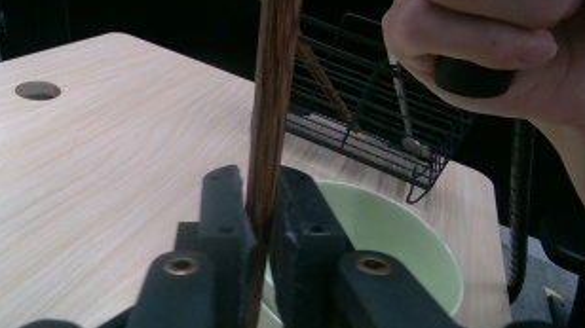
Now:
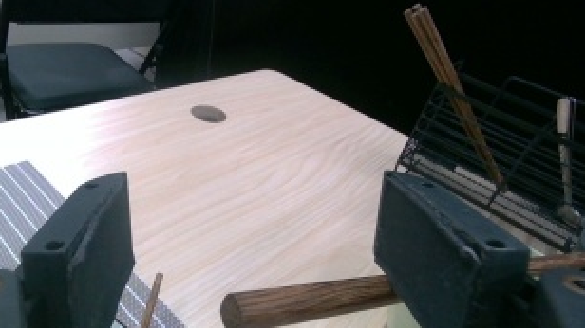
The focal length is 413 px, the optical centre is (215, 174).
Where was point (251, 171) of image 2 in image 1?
[89, 151]
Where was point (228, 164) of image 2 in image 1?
[61, 146]
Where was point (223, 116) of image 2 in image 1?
[57, 91]
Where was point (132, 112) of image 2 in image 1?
out of view
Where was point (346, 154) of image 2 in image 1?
[201, 115]
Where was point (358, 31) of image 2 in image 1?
out of view
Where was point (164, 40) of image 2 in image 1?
[1, 11]
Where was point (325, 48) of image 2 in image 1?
[187, 5]
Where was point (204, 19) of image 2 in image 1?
out of view
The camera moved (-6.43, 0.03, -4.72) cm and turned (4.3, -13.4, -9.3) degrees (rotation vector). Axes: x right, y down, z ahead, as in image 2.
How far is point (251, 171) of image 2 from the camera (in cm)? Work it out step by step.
Same point in image 1: (89, 151)
Lens distortion: small
With the camera's turn undone = (89, 151) rotated by (-4.3, 13.4, 9.3) degrees = (192, 171)
Disparity in x = 192 - 251 = -59 px
Pixels from centre = 192 - 215 = -23 px
Depth = (focal length × move right - pixels from centre × move ahead) / disparity = (413 × (-6.43) - (-23) × (-4.72)) / (-59) = (-2655.59 - 108.56) / (-59) = -2764.15 / (-59) = 46.9 cm
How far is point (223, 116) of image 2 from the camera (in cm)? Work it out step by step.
Same point in image 1: (57, 91)
Lens distortion: small
With the camera's turn undone = (57, 91) rotated by (-4.3, 13.4, 9.3) degrees = (173, 111)
Disparity in x = 173 - 223 = -50 px
Pixels from centre = 173 - 215 = -42 px
Depth = (focal length × move right - pixels from centre × move ahead) / disparity = (413 × (-6.43) - (-42) × (-4.72)) / (-50) = (-2655.59 - 198.24) / (-50) = -2853.83 / (-50) = 57.1 cm
